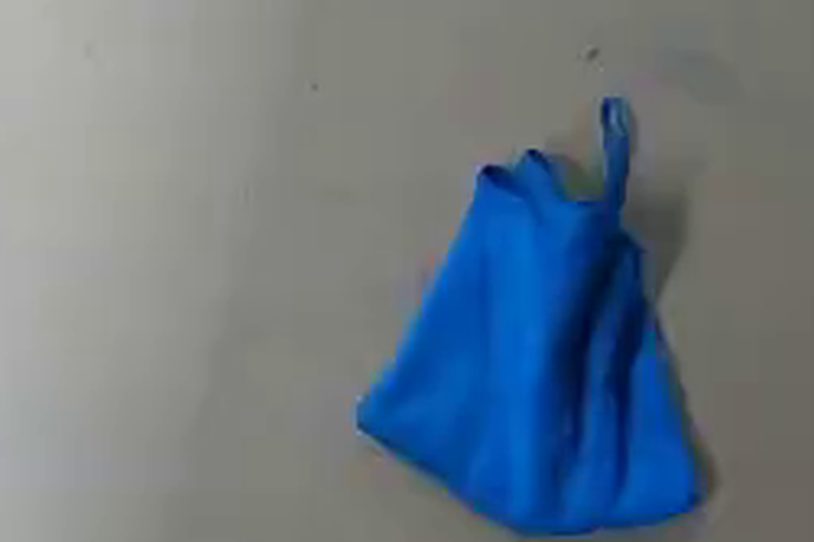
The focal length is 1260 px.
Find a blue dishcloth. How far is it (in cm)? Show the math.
Location: (526, 394)
Edge pixels: (476, 181), (545, 535)
Size in the image = √((545 - 476)² + (535 - 181)²) = 361 px
True size ≈ 16.0 cm
Distance from the camera = focal length × true size / size in the image = 1260 × 16.0 / 361 = 55.8 cm
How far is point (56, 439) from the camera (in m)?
0.58
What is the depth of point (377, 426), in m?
0.56
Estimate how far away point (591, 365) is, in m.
0.56
